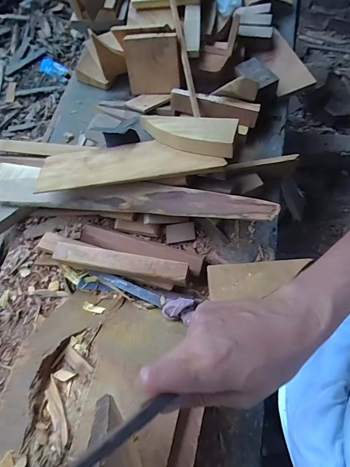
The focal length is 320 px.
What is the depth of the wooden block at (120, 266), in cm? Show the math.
Endpoints: (53, 252), (186, 275)
Physical span ≈ 28.7 cm
Span in the image = √((186 - 53)² + (275 - 252)²) = 135 px
Distance = focal length × physical span / span in the image = 320 × 28.7 / 135 = 68.0 cm
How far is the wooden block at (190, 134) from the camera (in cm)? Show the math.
Endpoints: (142, 124), (237, 129)
Physical span ≈ 21.5 cm
Span in the image = √((237 - 142)² + (129 - 124)²) = 95 px
Distance = focal length × physical span / span in the image = 320 × 21.5 / 95 = 72.4 cm
